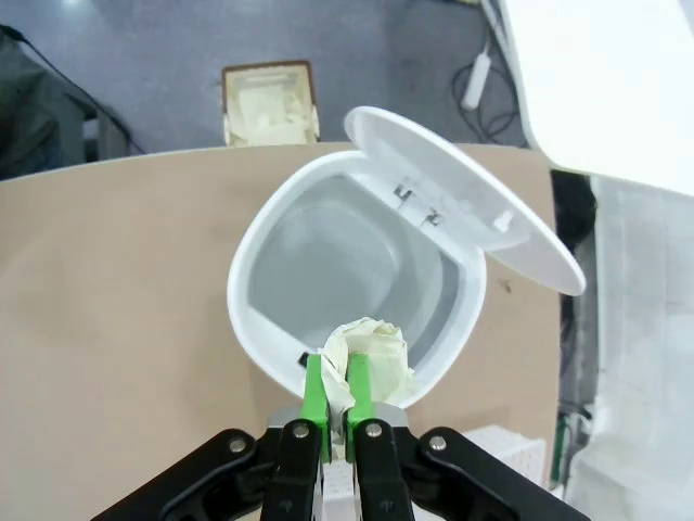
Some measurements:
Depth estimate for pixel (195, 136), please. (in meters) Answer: about 1.127 m
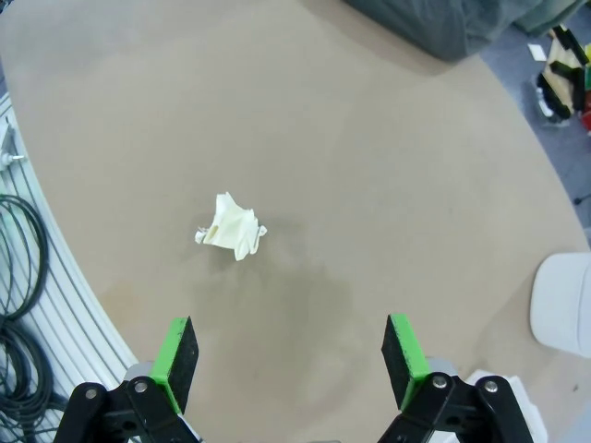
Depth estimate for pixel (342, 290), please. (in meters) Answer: about 0.347 m
